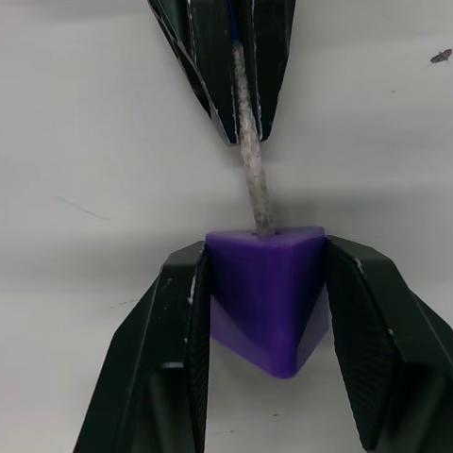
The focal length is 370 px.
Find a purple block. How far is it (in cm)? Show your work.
Location: (270, 309)
Opposite edges: (265, 238), (272, 375)
Apparent size = sqrt((272 - 265)^2 + (375 - 238)^2) = 137 px
True size ≈ 3.0 cm
Depth = focal length * true size / apparent size = 370 * 3.0 / 137 = 8.1 cm
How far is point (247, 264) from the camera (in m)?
0.08
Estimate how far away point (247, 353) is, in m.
0.09
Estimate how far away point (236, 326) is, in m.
0.09
